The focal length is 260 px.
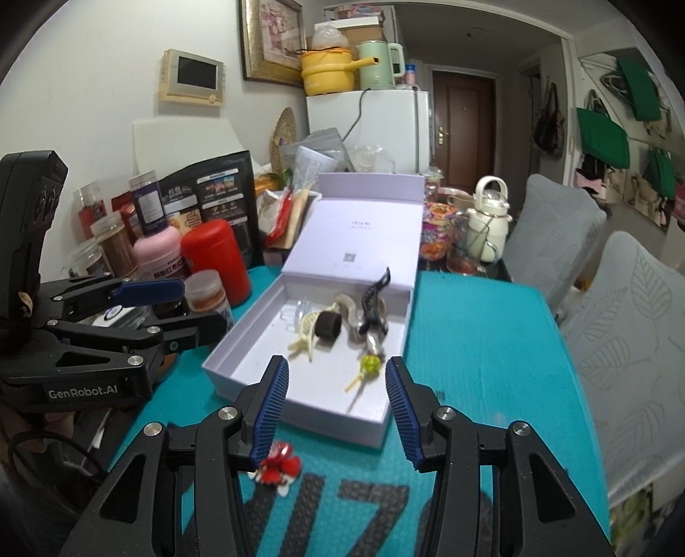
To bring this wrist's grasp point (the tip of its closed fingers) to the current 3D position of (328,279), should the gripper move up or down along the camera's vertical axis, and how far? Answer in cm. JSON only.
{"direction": "up", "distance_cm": 5.6}

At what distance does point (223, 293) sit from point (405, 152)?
3.075ft

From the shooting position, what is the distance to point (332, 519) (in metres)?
0.183

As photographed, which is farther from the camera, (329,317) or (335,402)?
(329,317)

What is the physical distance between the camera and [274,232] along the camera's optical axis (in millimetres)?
524

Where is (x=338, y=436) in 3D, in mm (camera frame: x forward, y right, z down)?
(256, 2, 157)

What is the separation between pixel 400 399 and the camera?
93mm

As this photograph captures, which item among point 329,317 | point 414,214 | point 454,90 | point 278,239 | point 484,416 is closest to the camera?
point 484,416

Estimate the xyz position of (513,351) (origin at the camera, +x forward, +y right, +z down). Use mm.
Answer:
(322, 263, 88)

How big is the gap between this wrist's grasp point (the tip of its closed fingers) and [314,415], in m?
0.149

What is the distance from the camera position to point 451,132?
9.791ft

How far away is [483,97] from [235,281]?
4023 millimetres

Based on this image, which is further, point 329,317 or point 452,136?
point 452,136

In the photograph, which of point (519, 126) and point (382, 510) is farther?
point (519, 126)

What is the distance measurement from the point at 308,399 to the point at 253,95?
94.8 centimetres

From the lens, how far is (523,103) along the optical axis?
1.844 m

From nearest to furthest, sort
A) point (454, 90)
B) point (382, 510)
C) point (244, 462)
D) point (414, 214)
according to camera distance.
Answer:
point (244, 462) → point (382, 510) → point (414, 214) → point (454, 90)

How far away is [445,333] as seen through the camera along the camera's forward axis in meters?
0.372

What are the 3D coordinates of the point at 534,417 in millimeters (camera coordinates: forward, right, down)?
(232, 247, 156)

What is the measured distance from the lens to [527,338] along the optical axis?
13.08 inches

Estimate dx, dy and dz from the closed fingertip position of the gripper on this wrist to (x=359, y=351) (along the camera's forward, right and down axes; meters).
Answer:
(0.232, 0.031, 0.047)

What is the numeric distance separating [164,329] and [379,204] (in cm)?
47.8

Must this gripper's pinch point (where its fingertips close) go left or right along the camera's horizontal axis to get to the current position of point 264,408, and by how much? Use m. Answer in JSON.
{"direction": "left", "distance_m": 0.026}

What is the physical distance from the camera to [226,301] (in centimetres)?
35.9

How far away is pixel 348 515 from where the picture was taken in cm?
18.5

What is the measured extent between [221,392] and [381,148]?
0.783m

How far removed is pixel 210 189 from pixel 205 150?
227mm
